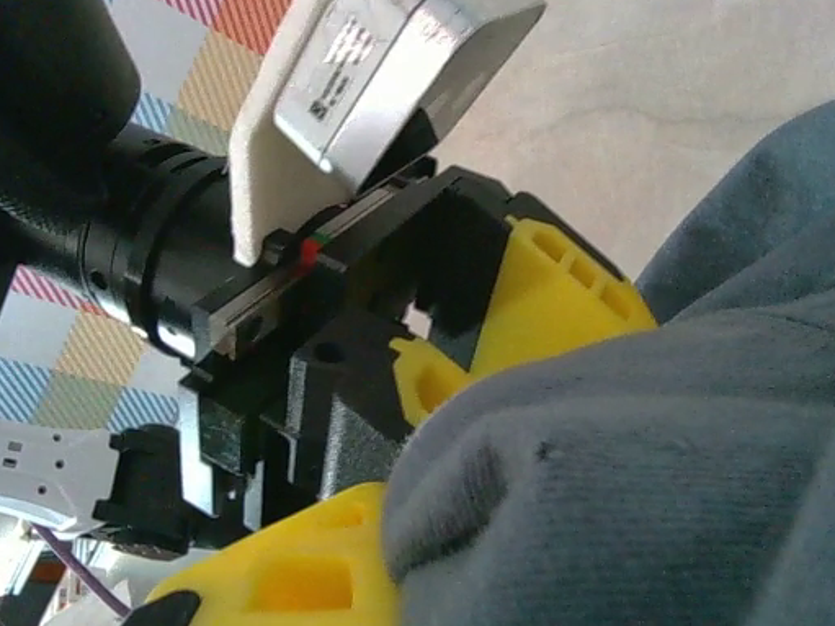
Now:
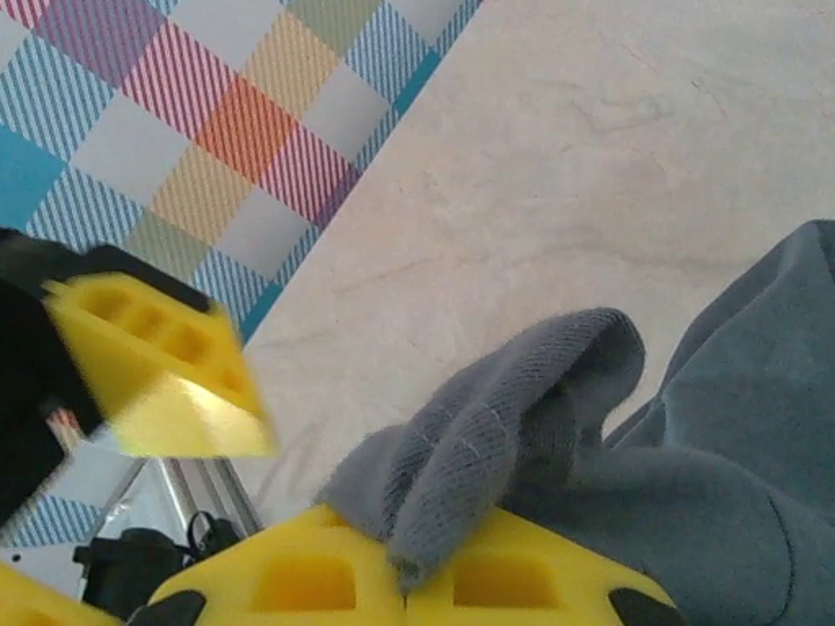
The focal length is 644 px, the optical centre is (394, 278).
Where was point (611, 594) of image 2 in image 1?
on the gripper
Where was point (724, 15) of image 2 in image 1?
out of view
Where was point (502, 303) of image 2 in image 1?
[515, 183]
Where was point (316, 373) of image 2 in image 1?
hidden
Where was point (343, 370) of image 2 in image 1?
hidden
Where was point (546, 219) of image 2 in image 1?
[569, 78]
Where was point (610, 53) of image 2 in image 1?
out of view
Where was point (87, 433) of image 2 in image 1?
moved
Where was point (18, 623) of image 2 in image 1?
moved
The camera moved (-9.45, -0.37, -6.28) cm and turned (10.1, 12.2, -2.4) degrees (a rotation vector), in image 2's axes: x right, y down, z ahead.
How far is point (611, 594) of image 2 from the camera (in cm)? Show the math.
Same point in image 1: it moves with the camera, so can't triangulate
Estimated depth ~ 6.2 cm
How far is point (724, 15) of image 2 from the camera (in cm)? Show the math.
Same point in image 1: out of view, so can't triangulate
Estimated depth ~ 47.6 cm
